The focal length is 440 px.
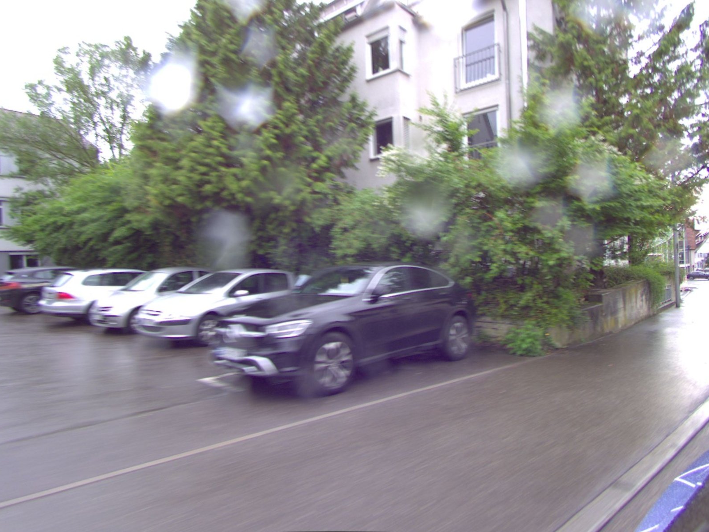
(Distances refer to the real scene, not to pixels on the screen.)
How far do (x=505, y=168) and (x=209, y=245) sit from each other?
9170mm

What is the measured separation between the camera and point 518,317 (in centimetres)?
833

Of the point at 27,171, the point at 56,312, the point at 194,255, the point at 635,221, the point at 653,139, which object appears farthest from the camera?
the point at 27,171

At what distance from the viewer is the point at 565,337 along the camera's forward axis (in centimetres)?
822

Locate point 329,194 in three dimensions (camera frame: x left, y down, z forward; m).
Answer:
(0.62, -1.70, 10.88)

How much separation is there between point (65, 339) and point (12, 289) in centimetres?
659

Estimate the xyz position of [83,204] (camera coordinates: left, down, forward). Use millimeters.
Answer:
(11287, -2480, 17830)

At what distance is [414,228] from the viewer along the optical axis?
371 inches

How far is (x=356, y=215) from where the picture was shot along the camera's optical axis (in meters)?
8.79

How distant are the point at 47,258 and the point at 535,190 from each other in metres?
26.3

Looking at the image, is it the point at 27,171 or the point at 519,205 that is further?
the point at 27,171

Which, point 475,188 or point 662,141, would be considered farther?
point 662,141

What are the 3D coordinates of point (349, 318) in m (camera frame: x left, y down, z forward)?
(0.06, 0.61, 5.34)

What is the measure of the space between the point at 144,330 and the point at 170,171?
5.08 metres

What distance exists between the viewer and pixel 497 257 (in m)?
7.62

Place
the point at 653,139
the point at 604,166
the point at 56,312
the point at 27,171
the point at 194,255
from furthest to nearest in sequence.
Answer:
1. the point at 27,171
2. the point at 194,255
3. the point at 56,312
4. the point at 653,139
5. the point at 604,166

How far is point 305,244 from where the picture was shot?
38.8 feet

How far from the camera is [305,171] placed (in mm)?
11176

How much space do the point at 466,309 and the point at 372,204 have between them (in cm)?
324

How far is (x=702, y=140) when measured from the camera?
9.58 meters

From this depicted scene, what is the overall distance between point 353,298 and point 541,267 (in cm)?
446

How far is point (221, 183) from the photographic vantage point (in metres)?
11.0

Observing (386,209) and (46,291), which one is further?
(46,291)
